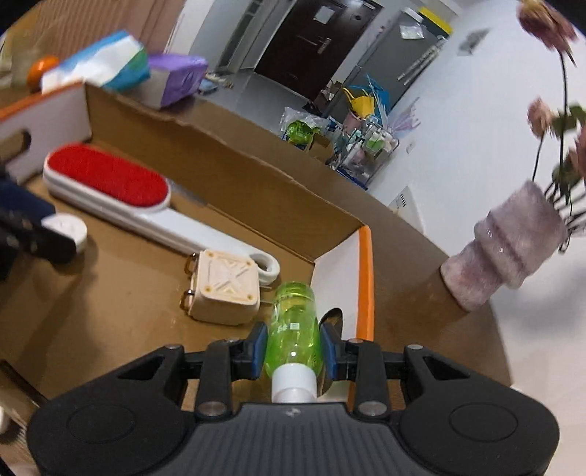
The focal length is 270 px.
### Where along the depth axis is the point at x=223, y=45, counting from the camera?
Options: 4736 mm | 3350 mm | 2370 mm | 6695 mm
2370 mm

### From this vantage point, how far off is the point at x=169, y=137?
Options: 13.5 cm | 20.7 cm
20.7 cm

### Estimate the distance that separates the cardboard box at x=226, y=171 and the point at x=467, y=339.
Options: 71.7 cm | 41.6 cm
41.6 cm

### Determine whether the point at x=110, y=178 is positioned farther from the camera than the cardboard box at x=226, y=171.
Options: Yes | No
No

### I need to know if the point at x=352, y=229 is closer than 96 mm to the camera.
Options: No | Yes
No

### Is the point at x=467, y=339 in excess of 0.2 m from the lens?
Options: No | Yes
Yes

